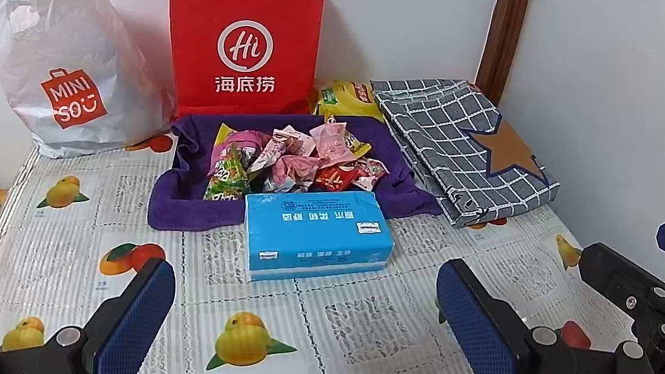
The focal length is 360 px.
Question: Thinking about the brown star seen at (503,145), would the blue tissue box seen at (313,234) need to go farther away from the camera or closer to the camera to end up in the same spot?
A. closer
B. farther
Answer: B

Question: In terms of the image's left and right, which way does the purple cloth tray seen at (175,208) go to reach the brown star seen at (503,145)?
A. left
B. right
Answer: B

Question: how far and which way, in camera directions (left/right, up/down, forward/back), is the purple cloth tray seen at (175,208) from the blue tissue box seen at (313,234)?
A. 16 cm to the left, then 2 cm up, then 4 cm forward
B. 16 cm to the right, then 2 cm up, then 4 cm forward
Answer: A

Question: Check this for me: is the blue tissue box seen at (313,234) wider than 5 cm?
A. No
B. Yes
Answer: B

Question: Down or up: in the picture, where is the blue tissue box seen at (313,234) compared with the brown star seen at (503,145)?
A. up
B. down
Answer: B

